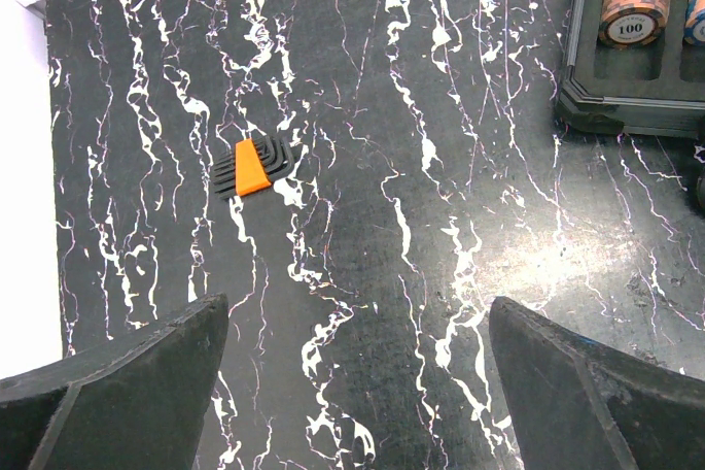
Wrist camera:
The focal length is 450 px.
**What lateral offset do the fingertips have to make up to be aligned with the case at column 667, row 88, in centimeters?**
19.9 right

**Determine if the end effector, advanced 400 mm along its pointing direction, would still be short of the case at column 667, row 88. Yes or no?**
No

